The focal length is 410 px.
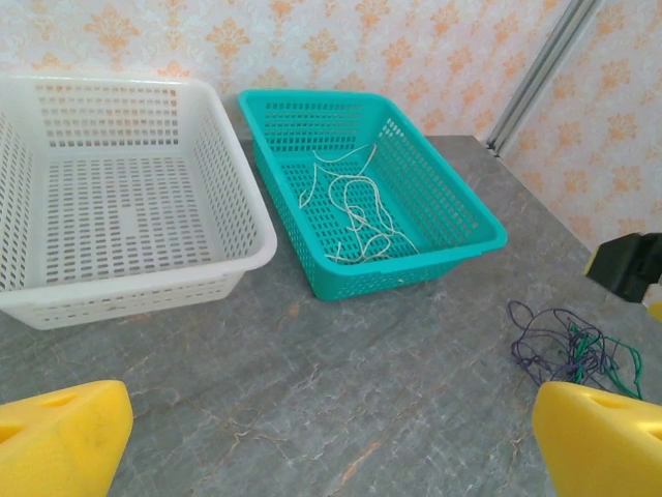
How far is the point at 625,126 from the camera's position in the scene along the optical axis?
0.71 metres

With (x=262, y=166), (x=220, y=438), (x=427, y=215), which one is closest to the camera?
(x=220, y=438)

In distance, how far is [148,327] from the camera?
0.42m

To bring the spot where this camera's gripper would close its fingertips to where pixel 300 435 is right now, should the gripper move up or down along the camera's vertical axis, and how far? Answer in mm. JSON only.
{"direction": "down", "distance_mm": 140}

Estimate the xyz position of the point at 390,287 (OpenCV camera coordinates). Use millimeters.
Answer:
(83, 49, 525)

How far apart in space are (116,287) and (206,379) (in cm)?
13.1

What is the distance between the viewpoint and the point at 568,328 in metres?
0.57

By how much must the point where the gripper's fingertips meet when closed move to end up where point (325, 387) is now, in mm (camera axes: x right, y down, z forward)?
(-2, 108, 326)

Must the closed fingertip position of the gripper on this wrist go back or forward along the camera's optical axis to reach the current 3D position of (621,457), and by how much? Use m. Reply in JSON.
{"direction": "back", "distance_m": 0.025}

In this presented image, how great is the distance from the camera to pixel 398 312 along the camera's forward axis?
0.51 meters

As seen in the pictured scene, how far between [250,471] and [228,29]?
20.98 inches

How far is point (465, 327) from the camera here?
1.709ft

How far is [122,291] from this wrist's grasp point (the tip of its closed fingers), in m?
0.28

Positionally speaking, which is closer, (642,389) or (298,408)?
(298,408)

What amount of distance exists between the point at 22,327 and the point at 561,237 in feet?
2.57

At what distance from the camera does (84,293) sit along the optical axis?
31.2cm

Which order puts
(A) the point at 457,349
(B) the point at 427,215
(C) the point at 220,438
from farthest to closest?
(B) the point at 427,215
(A) the point at 457,349
(C) the point at 220,438

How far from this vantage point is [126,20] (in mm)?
493

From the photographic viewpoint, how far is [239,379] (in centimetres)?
40.4

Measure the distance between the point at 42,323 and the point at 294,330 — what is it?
0.787 ft

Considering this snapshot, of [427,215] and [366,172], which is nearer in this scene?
[427,215]

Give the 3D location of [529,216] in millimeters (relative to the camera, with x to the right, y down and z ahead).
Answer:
(369, -59, 736)

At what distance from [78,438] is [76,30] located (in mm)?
561

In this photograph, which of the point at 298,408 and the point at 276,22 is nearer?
the point at 298,408

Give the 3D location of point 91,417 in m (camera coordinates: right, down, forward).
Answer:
(-0.047, 0.034, 0.081)

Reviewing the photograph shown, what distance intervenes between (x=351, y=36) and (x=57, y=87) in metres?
0.41

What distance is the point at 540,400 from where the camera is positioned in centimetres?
9.3
